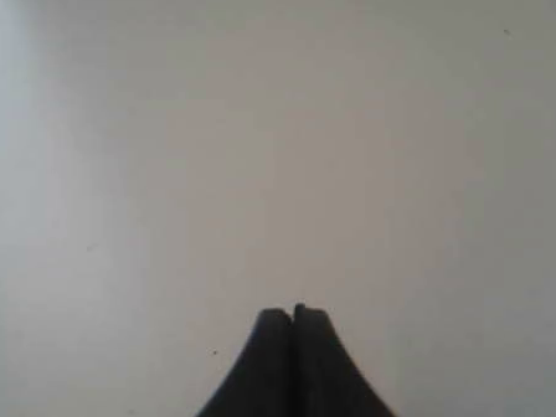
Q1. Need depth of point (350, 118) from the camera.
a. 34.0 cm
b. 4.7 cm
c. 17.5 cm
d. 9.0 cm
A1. a. 34.0 cm

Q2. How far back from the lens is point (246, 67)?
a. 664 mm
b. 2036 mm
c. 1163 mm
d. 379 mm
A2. d. 379 mm

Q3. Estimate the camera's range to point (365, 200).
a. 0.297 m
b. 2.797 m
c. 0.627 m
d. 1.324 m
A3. a. 0.297 m

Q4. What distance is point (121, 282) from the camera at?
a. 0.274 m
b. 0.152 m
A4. a. 0.274 m

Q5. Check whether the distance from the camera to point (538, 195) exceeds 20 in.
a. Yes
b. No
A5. b. No

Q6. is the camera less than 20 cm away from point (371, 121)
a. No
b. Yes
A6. a. No

